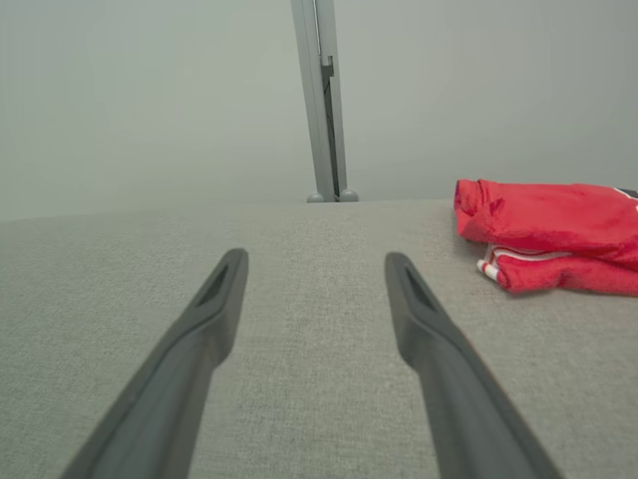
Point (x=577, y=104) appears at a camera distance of 0.575 m.
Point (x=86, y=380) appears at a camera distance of 0.233 m.
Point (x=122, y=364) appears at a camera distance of 0.241 m.
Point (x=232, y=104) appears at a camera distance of 0.669 m.
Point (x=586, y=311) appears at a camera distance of 0.235 m.
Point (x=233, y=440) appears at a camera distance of 0.189 m.
